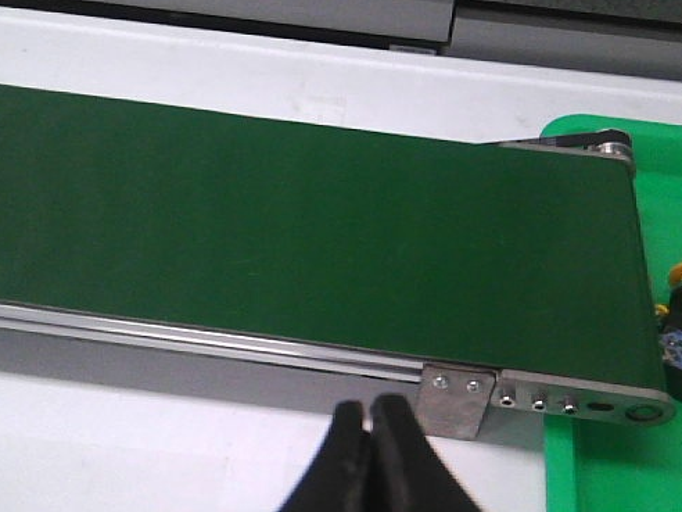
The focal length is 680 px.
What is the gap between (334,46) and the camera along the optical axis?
22.34 inches

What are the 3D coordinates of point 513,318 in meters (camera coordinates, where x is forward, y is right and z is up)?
(0.323, 0.082, -0.030)

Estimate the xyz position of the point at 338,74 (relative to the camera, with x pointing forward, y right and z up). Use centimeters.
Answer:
(54.6, -0.1, 14.4)

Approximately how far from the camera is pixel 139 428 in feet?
1.183

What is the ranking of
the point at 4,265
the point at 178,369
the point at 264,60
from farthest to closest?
1. the point at 264,60
2. the point at 178,369
3. the point at 4,265

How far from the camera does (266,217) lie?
35.9 centimetres

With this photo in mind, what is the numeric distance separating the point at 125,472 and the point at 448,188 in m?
0.223

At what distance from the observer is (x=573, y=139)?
16.19 inches

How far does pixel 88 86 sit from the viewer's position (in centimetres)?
52.8

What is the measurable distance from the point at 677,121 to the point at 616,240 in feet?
0.730

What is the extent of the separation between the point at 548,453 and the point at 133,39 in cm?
44.8

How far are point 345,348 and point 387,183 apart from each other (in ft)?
0.346

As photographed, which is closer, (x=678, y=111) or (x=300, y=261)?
(x=300, y=261)

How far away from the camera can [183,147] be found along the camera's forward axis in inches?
15.28

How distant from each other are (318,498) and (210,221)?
28.6 centimetres

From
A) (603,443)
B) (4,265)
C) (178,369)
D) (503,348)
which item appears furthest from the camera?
(178,369)

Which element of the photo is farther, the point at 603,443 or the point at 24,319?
the point at 603,443

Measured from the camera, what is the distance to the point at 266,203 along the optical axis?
36.5 cm

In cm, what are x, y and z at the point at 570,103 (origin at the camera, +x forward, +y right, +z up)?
(53.0, 17.9, 11.9)

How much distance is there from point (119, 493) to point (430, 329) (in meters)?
0.172

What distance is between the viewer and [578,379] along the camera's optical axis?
0.995 feet

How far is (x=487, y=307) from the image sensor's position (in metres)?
0.327
